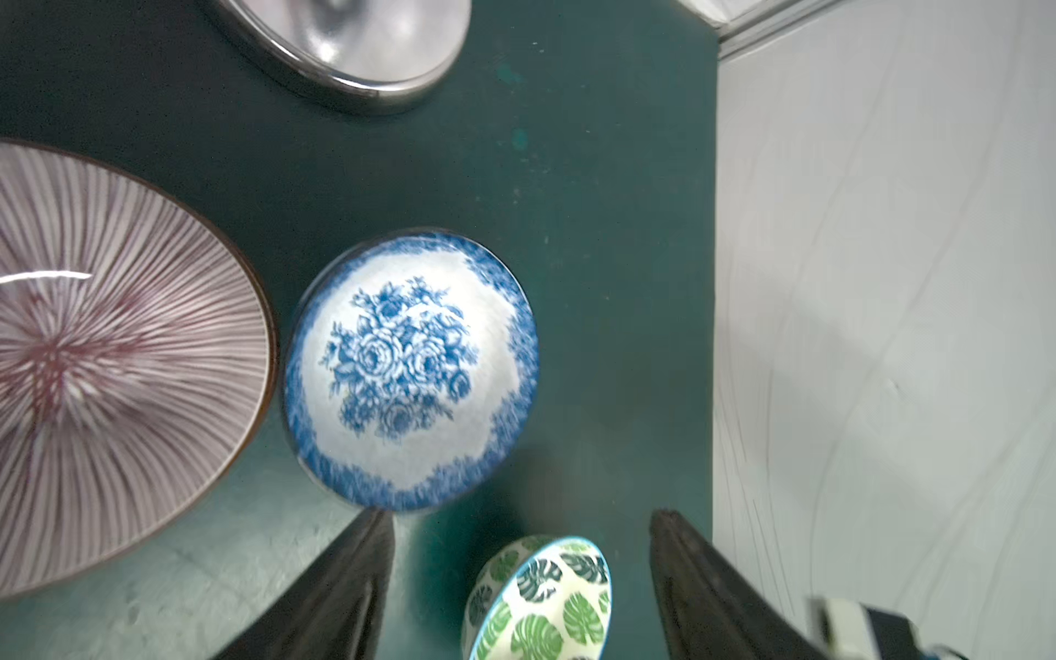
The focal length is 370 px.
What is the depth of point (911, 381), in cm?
34.8
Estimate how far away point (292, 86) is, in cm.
17.7
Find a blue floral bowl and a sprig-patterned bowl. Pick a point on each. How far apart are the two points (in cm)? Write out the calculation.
Blue floral bowl: pixel (412, 358), depth ≈ 17.2 cm
Sprig-patterned bowl: pixel (540, 597), depth ≈ 24.7 cm
Gap in the image plane ≈ 16.9 cm
Depth gap = 24.7 − 17.2 = 7.5 cm
Distance = √(gap in the image plane² + depth gap²) = √(16.9² + 7.5²) = 18.5 cm
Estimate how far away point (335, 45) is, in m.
0.174
